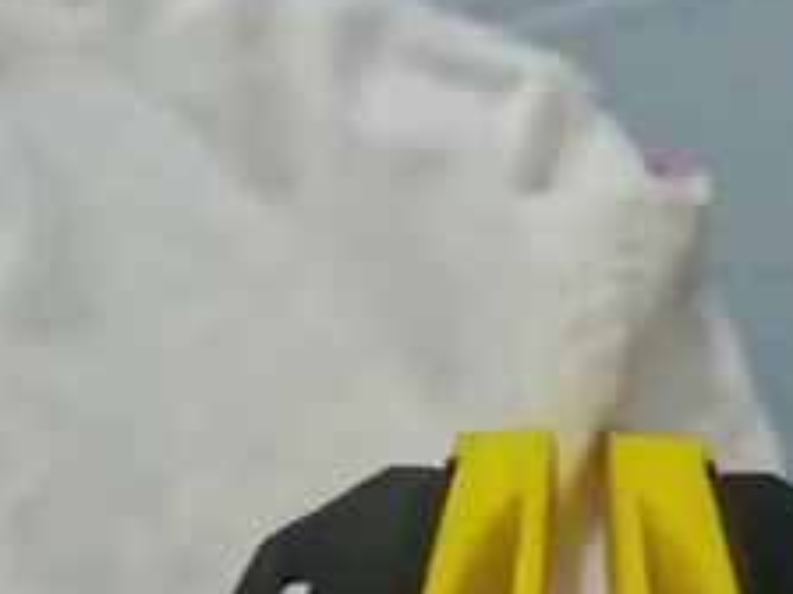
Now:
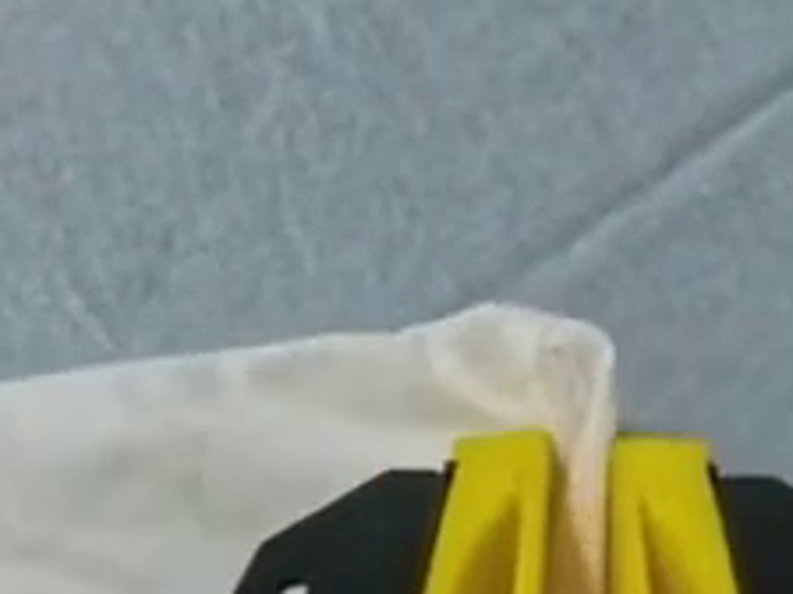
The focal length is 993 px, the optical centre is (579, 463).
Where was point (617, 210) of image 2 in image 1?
out of view
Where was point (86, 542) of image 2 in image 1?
[183, 78]
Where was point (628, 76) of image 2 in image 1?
out of view
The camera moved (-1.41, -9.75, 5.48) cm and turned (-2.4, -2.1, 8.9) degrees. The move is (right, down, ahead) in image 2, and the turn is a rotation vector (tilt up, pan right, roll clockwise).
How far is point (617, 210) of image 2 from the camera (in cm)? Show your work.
Match in image 1: out of view, so can't triangulate
Depth ~ 22.2 cm
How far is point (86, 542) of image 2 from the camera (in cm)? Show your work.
Match in image 1: (183, 78)
Lens distortion: too large to triangulate
Depth ~ 15.7 cm
